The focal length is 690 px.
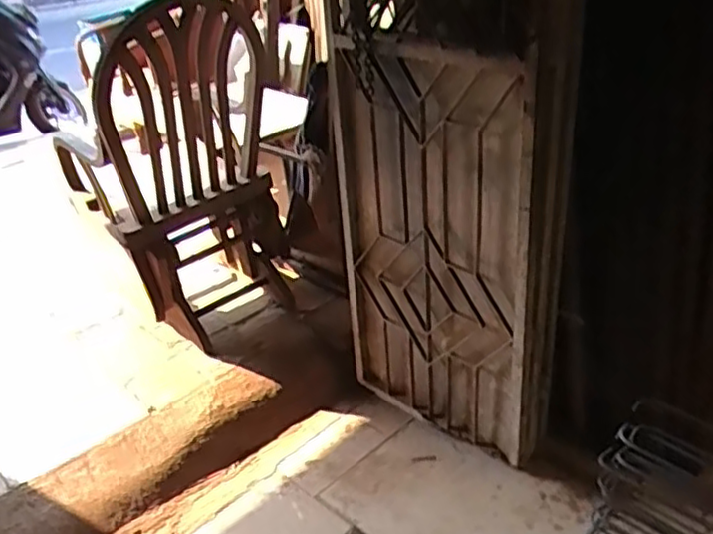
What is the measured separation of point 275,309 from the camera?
2.60m

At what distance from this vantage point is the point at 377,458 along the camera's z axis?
2.06m

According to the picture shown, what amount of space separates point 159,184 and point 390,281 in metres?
0.77

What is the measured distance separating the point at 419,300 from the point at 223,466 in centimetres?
78.4

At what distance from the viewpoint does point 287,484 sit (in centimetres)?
200.2

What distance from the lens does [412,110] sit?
5.742ft

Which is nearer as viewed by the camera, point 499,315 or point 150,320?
point 499,315

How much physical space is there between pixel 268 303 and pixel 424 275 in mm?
893

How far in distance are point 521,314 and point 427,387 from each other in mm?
517

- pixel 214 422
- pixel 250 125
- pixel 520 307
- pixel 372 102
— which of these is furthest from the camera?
pixel 250 125

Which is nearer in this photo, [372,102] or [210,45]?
[372,102]

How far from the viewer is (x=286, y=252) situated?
9.361 ft

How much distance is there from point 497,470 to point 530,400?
26.0 centimetres

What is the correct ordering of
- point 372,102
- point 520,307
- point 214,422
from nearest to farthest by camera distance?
point 520,307 → point 372,102 → point 214,422

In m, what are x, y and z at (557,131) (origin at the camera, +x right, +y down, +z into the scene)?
(0.434, -0.294, 1.501)

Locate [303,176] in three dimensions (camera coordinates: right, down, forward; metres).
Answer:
(-0.196, -0.332, 2.556)

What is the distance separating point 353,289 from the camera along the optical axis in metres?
2.19

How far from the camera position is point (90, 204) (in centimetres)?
242.2

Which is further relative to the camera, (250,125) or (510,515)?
(250,125)

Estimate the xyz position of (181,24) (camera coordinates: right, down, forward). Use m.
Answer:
(-0.499, -0.693, 1.982)

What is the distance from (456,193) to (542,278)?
0.29m

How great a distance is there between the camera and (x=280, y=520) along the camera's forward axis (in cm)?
188.9

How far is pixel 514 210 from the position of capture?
5.209 ft
